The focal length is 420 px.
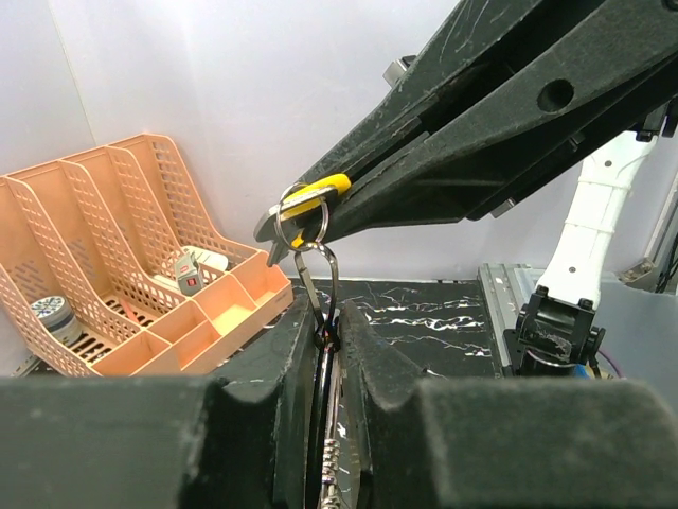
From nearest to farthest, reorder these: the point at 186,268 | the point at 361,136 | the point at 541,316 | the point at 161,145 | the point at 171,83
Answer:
1. the point at 361,136
2. the point at 541,316
3. the point at 186,268
4. the point at 171,83
5. the point at 161,145

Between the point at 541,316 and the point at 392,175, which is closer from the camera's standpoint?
the point at 392,175

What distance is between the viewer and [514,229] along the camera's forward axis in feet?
2.48

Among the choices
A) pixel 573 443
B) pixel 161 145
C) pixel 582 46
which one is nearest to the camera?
pixel 573 443

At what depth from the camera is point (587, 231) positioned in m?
0.44

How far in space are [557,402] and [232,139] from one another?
0.76 metres

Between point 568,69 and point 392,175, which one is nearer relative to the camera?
point 568,69

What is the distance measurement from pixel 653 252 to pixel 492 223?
0.27 metres

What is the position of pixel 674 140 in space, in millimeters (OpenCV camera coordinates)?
(525, -179, 627)

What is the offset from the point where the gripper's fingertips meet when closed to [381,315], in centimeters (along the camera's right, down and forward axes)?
(8.7, 7.8, 55.0)

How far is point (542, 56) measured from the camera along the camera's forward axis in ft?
0.32

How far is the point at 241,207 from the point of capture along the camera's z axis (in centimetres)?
80.6

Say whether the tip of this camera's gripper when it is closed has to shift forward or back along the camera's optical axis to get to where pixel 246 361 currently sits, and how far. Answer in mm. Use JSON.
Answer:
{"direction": "back", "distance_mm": 60}

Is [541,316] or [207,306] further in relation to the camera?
[207,306]

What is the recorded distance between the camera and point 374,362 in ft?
0.29

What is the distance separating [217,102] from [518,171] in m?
0.67

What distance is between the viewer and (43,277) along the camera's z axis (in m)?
0.68

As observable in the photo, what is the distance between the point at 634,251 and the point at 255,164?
0.69 m

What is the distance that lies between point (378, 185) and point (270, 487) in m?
0.08

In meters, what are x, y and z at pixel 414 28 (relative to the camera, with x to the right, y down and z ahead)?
(0.121, -0.332, 0.596)

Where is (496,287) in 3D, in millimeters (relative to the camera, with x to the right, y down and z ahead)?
(291, 54, 731)

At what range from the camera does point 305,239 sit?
0.430 feet

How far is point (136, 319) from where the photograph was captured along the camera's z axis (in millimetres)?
719

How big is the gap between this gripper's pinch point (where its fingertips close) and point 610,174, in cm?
42.4

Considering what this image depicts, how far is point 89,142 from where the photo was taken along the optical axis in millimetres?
786

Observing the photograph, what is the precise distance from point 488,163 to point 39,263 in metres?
0.75

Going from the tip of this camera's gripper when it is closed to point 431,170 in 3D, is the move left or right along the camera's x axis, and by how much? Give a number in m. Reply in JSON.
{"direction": "right", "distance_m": 0.031}
